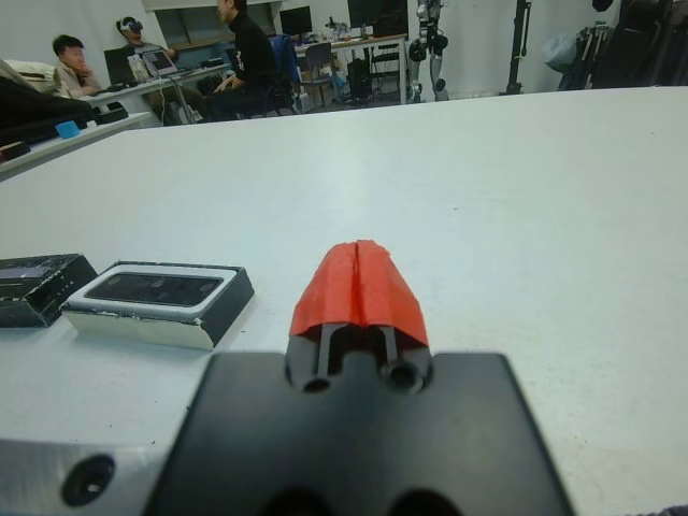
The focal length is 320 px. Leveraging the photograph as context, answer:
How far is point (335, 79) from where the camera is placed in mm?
3198

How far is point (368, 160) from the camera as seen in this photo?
39.0cm

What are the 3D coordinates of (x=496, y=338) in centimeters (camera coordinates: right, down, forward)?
(7.0, 2.9, 15.7)

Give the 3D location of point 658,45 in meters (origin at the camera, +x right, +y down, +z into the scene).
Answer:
(1.374, -1.052, 1.375)

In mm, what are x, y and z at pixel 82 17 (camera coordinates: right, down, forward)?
(-2102, -2016, 2363)

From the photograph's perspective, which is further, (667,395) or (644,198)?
(644,198)

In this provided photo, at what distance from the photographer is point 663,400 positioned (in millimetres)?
122

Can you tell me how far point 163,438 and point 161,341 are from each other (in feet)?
0.204

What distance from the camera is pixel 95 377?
0.173 metres

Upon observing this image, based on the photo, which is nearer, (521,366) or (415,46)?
(521,366)

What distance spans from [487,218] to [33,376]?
1.022 ft

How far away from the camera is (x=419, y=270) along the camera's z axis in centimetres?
20.8

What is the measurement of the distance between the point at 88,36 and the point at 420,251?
3.588 meters

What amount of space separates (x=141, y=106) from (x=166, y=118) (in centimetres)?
22.0

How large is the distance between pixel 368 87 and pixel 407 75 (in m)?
0.593

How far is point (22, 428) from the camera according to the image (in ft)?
0.499

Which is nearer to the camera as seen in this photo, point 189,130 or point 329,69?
point 189,130

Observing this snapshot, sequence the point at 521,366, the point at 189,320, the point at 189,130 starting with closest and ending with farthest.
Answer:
the point at 521,366 → the point at 189,320 → the point at 189,130

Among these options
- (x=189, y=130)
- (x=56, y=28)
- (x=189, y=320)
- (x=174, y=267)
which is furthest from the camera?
(x=56, y=28)

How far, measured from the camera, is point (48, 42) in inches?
86.12

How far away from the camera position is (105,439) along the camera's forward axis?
143mm

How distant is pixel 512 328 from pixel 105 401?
0.681 feet

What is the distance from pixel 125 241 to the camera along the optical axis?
0.305 meters
